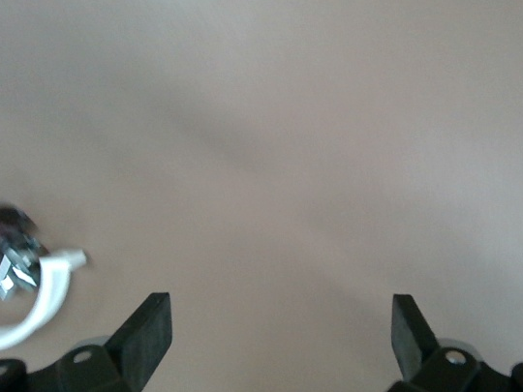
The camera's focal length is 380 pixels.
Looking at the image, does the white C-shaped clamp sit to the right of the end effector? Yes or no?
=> no
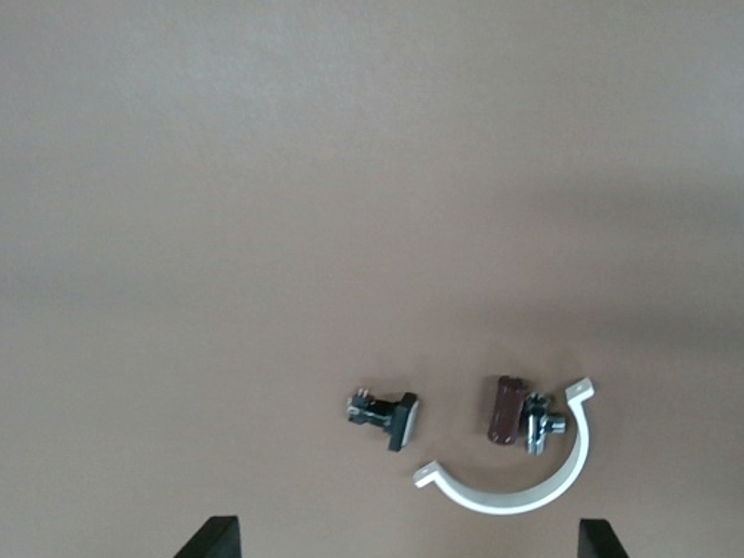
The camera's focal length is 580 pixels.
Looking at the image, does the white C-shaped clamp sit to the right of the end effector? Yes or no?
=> yes
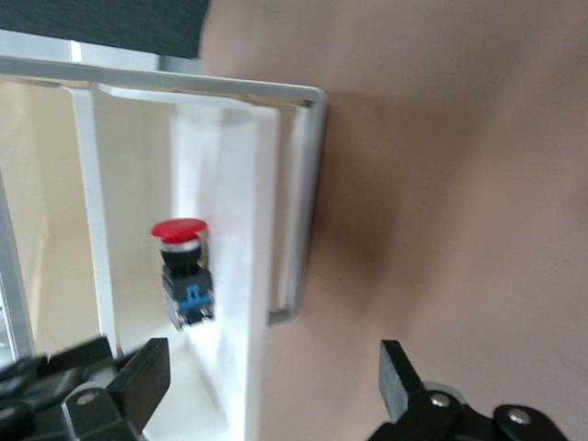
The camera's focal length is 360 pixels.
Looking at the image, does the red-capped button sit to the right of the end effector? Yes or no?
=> no
